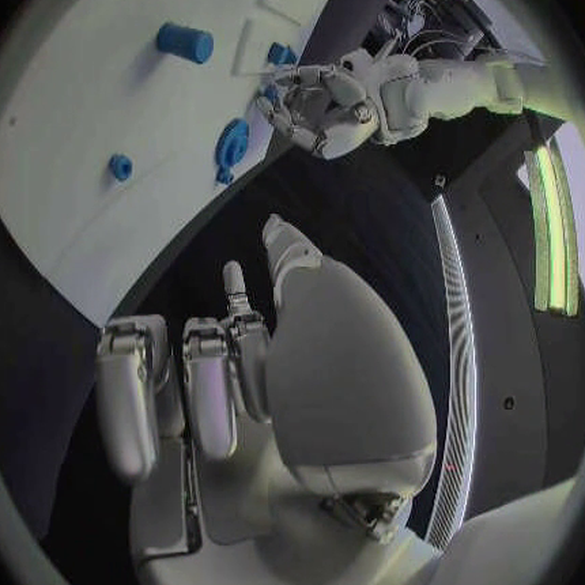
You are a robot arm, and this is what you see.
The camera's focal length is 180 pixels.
1. Quick one: depth of point (166,174)? Answer in a sentence.
The distance from the camera to point (166,174) is 0.143 meters.
2. How much distance separates the camera from point (153,174)? Answer in a sentence.
As far as I can tell, point (153,174) is 0.126 meters from the camera.
3. What's the range from the camera to point (180,112)? Answer in a sentence.
From the lens, point (180,112) is about 0.112 meters away.
4. What distance separates point (207,128) from the camera? Answer in a sentence.
Measured from the camera, point (207,128) is 0.158 meters away.
